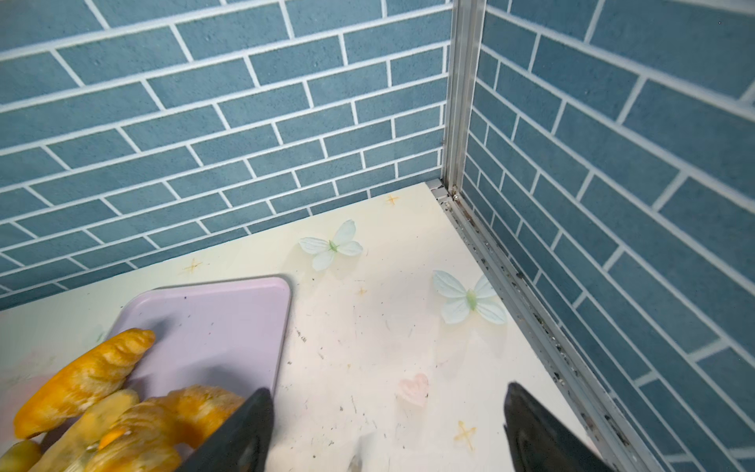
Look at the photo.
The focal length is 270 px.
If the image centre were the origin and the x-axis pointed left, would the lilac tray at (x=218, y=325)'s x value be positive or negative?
positive
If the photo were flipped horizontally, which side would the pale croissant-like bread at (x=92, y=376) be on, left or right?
right
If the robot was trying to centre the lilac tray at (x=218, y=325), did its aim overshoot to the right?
yes
